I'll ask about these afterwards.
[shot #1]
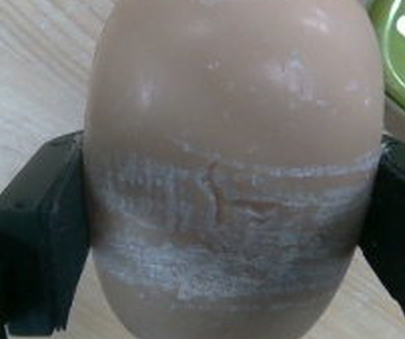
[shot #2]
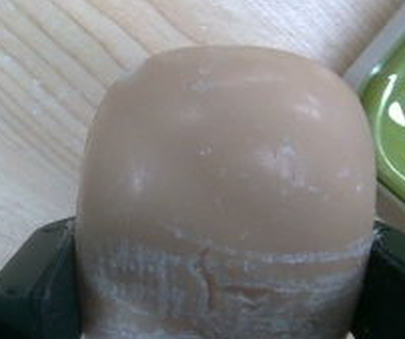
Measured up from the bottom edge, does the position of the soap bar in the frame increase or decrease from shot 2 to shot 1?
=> increase
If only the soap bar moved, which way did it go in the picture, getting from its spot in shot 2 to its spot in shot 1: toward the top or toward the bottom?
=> toward the top
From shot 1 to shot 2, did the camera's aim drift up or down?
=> up
